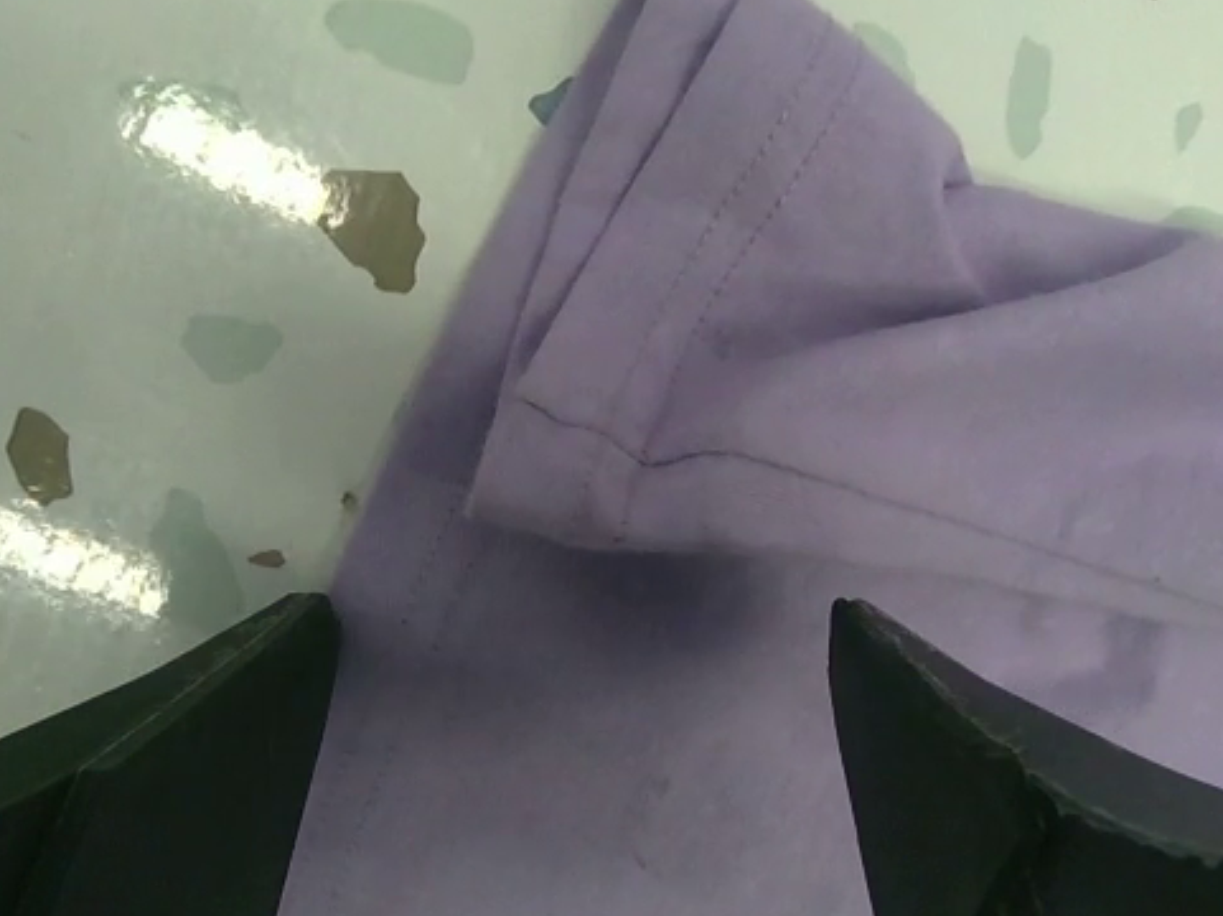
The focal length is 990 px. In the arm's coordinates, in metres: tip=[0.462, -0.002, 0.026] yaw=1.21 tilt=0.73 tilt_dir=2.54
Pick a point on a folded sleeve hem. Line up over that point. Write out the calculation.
Folded sleeve hem: at (644, 382)
Where the gripper would land: (564, 593)
Gap right in the picture ≈ 0.012 m
Gap up in the picture ≈ 0.034 m
Picture right, in the arm's axes = (cos(yaw), sin(yaw)) = (cos(1.21), sin(1.21)) = (0.353, 0.936)
Picture up, in the arm's axes = (-sin(yaw), cos(yaw)) = (-0.936, 0.353)
Move = gap right · picture right + gap up · picture up = 0.012 · (0.353, 0.936) + 0.034 · (-0.936, 0.353) = (-0.028, 0.023) m
Target = tip + move = (0.462, -0.002) + (-0.028, 0.023) = (0.434, 0.021) m
Length of the move = √((-0.028)² + 0.023²) = 0.036 m
Lined up before the move (within 0.02 m)? 0.036 ≥ 0.02, so no
